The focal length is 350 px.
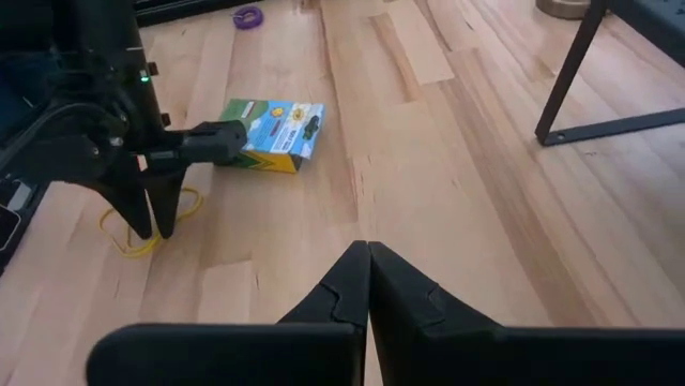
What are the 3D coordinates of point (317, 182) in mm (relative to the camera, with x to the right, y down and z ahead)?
(-21, -12, 326)

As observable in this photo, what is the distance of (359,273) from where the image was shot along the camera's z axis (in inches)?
3.18

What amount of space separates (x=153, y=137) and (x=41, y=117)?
7.0 cm

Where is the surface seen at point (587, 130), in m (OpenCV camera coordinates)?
(0.224, -0.059, 0.311)

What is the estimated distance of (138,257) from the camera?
306mm

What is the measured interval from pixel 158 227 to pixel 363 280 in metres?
0.285

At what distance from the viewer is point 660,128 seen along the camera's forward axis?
302mm

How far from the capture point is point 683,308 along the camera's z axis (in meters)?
0.217

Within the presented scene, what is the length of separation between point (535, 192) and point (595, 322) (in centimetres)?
10.5

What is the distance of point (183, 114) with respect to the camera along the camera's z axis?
0.425m

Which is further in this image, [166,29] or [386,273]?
[166,29]

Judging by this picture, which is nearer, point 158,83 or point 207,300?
point 207,300

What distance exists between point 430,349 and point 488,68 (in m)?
0.403

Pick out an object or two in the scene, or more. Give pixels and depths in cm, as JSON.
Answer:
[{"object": "flat green crayon box", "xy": [273, 132], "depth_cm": 33.9}]

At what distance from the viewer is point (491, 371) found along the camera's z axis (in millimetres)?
36

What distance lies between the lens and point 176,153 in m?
0.269

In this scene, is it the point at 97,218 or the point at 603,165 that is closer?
the point at 603,165

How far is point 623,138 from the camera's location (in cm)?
30.1
